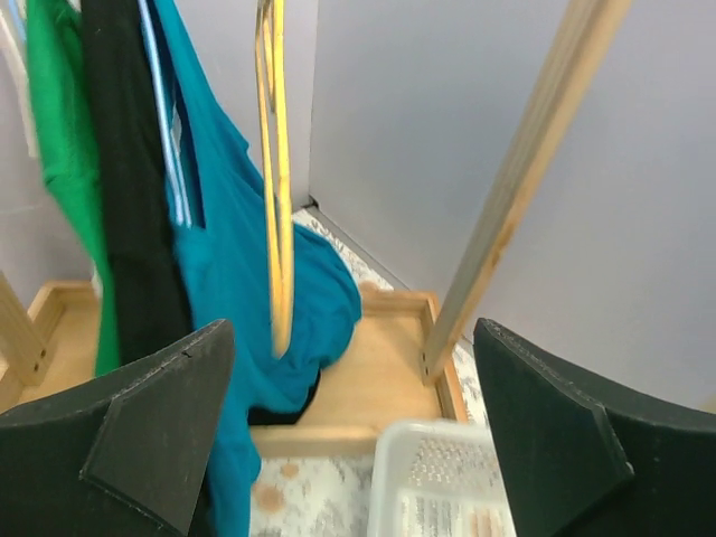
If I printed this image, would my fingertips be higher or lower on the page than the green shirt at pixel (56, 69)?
lower
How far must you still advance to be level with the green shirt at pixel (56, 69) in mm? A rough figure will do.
134 mm
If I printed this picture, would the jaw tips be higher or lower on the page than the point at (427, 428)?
higher
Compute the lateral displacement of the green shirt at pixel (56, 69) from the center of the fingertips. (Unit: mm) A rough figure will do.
149 mm left
